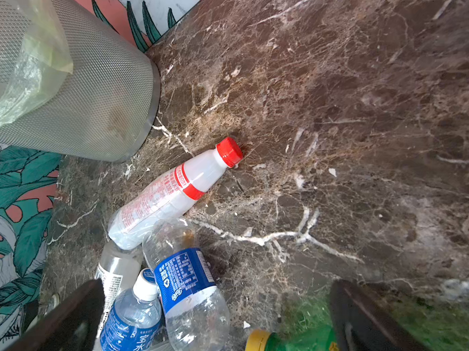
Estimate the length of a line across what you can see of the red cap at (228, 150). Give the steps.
Real size ≈ 2.9 cm
Edge pixels: (222, 140), (237, 163)
Size in the image = √((237 − 222)² + (163 − 140)²) = 27 px
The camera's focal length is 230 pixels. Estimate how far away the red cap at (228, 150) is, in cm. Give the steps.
Depth = focal length × real size / size in the image = 230 × 2.9 / 27 = 24.7 cm
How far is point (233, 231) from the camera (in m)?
0.259
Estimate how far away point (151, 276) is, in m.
0.278
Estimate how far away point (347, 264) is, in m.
0.184
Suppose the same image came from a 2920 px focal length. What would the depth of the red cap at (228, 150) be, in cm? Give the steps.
Depth = focal length × real size / size in the image = 2920 × 2.9 / 27 = 313.6 cm
